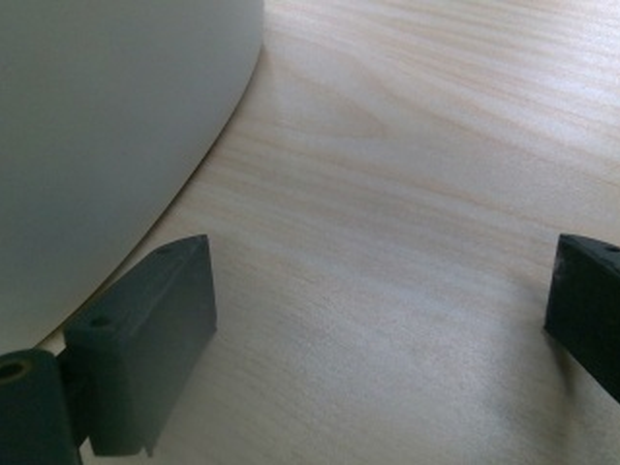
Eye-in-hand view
The camera sees the surface at (310, 22) at a depth of 7.5 in.
The scene depth at the surface at (464, 115) is 6.3 in.
Relative to the camera, the surface at (235, 22) is deeper than the surface at (586, 328) by 2.9 in.
Looking at the surface at (421, 307) and the surface at (291, 24), the camera sits closer to the surface at (421, 307).
The scene depth at the surface at (599, 64) is 6.5 in.
Straight-line distance, the surface at (310, 22) to the surface at (421, 307): 5.4 in.
The distance separating the surface at (599, 64) and the surface at (235, 22) is roughly 5.8 in.
